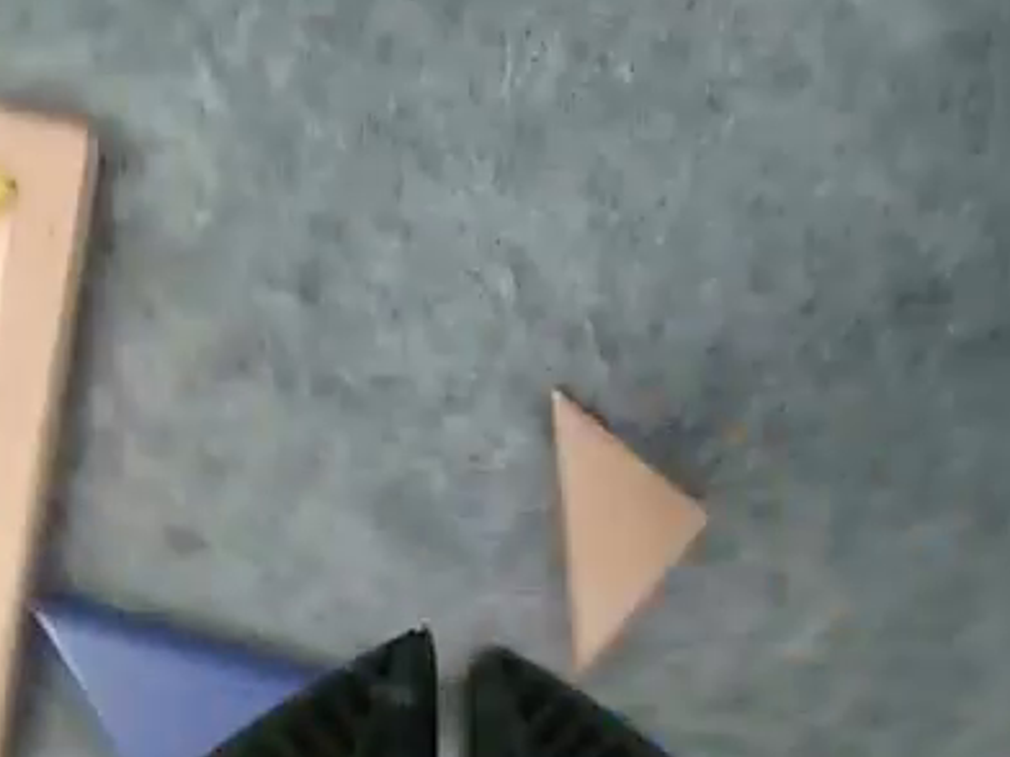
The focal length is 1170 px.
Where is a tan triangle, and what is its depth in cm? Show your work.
Position in the image: (619, 523)
Edges: (563, 530), (707, 517)
Size in the image = sqrt((707 - 563)**2 + (530 - 517)**2) = 145 px
Physical size ~ 2.5 cm
Depth = focal length * physical size / size in the image = 1170 * 2.5 / 145 = 20.2 cm
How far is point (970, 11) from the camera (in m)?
0.202
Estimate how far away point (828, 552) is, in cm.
21.0
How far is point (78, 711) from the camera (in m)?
0.198
